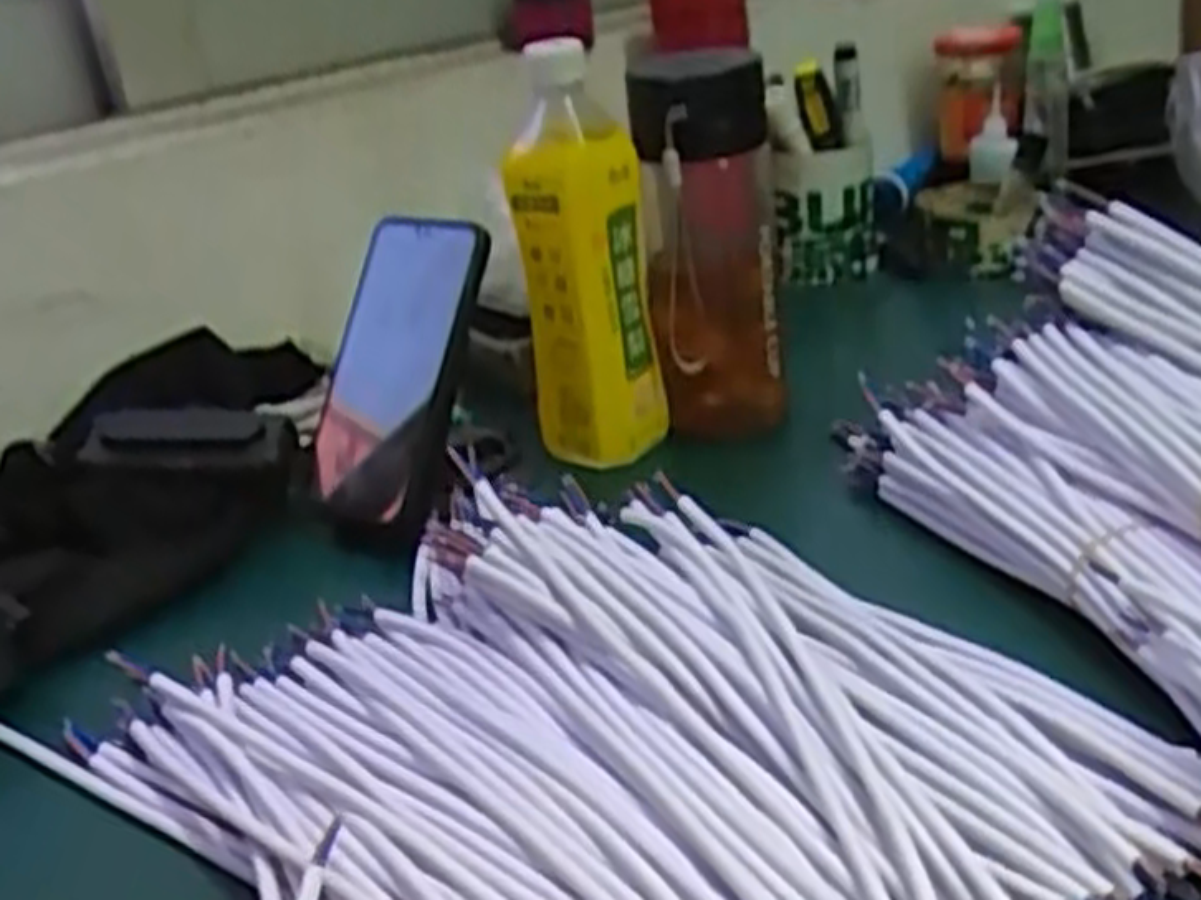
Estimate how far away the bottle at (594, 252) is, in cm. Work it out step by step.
Opposite edges: (548, 40), (615, 466)
True size ≈ 22.8 cm
Size in the image = √((615 - 548)² + (466 - 40)²) = 431 px
Focal length ≈ 1280 px
Depth = focal length · true size / size in the image = 1280 · 22.8 / 431 = 67.7 cm
